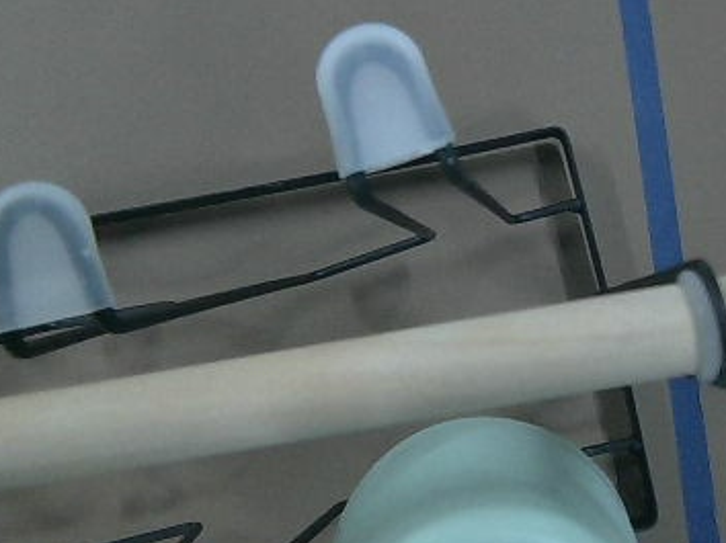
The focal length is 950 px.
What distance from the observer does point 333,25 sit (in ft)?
1.096

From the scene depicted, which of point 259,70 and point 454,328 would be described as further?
point 259,70

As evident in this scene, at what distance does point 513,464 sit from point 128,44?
228 mm

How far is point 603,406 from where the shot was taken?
0.312 metres

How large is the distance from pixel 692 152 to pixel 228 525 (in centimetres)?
20.0

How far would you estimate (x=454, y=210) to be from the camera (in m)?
0.323

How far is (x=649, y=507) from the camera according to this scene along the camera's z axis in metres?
0.305

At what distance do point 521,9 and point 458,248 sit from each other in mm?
87

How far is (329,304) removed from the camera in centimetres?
32.7

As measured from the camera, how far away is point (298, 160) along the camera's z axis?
1.090 feet

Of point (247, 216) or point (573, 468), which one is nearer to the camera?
point (573, 468)

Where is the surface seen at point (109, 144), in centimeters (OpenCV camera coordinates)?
(-8.7, -4.4, 34.2)

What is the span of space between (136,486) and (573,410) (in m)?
0.148

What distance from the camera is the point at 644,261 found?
12.32 inches

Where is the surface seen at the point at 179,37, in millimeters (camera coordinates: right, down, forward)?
(-64, -82, 341)

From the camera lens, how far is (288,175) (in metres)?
0.332

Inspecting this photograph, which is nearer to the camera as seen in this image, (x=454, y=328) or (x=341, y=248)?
(x=454, y=328)
